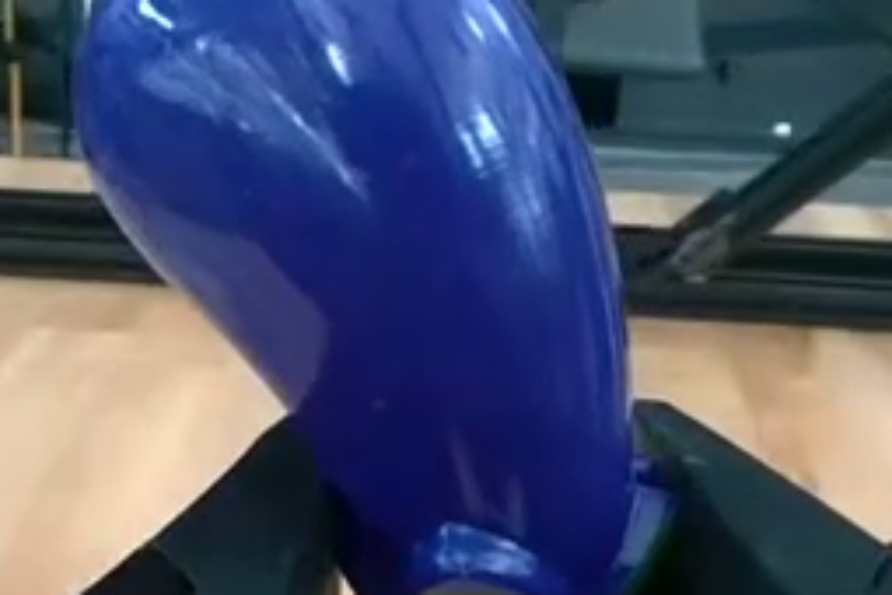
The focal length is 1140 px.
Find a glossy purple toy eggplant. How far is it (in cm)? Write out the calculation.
Location: (337, 145)
Edge pixels: (286, 398), (603, 206)
Span in the image = √((603 - 286)² + (398 - 206)²) = 371 px
Actual span ≈ 2.7 cm
Depth = focal length · actual span / span in the image = 1140 · 2.7 / 371 = 8.3 cm
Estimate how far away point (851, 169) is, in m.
0.526
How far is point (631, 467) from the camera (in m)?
0.088
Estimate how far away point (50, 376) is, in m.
0.497
